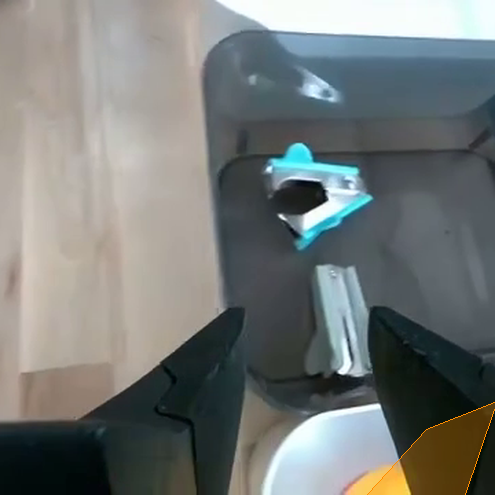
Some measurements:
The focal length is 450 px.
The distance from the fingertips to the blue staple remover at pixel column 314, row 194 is twelve centimetres.
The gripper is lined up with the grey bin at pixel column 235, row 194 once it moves three centimetres to the left and zero centimetres up.
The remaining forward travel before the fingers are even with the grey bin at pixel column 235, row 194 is thirteen centimetres.
